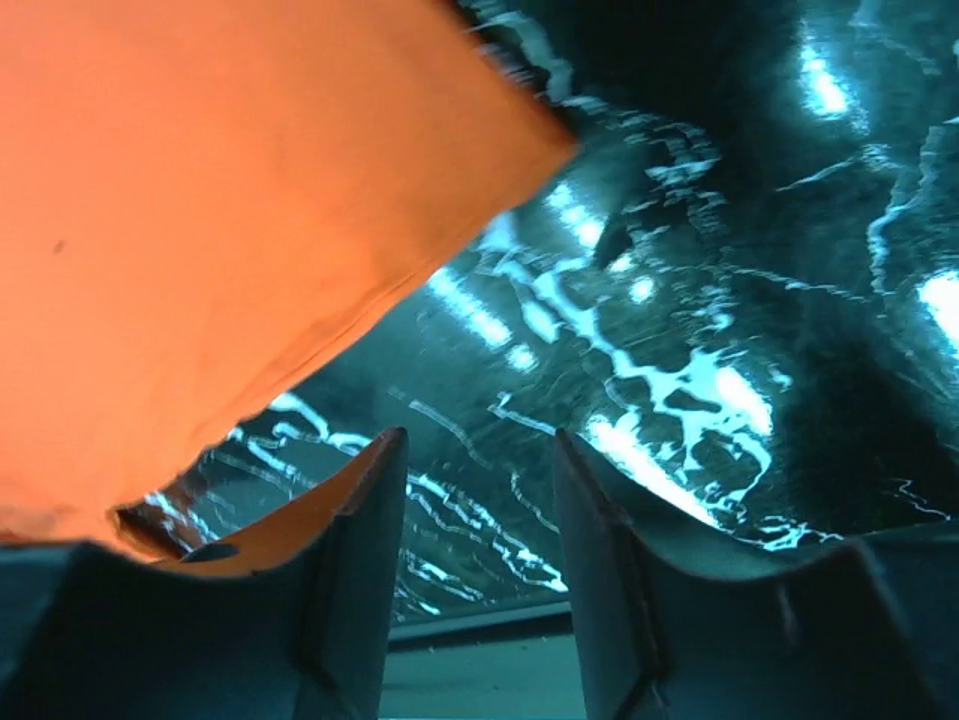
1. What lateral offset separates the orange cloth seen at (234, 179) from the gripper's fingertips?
Maybe 7.0 centimetres to the left.
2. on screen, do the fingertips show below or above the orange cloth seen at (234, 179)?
In the picture, the fingertips are below the orange cloth seen at (234, 179).
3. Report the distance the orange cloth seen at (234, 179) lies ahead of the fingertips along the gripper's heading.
Looks like 6.8 centimetres.
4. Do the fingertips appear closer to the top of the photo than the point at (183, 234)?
No.
